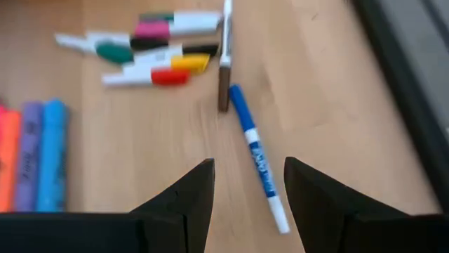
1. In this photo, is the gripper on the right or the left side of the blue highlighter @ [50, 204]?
right
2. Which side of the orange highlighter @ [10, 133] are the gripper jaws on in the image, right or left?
right
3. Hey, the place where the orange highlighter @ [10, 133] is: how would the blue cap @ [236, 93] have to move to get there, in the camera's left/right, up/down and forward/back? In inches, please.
left: 8.0, down: 1.5, back: 0.7
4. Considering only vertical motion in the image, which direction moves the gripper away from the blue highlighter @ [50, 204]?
up
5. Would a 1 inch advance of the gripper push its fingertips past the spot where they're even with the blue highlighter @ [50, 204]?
No
